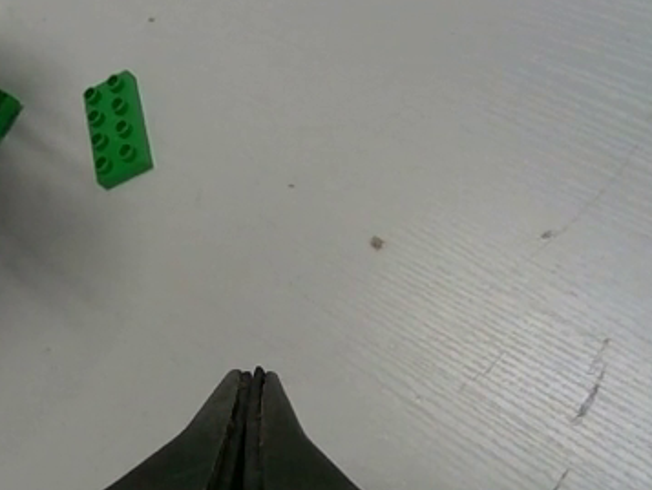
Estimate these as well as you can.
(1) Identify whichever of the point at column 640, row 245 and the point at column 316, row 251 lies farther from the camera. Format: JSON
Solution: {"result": "point at column 316, row 251"}
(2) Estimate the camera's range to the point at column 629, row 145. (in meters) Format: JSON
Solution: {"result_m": 0.305}
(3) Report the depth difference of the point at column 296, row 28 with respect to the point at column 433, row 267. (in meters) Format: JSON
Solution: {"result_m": 0.073}
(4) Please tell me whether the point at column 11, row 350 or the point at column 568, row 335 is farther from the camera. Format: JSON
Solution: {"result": "point at column 11, row 350"}
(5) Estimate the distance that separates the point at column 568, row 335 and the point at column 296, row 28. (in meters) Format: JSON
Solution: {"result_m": 0.213}
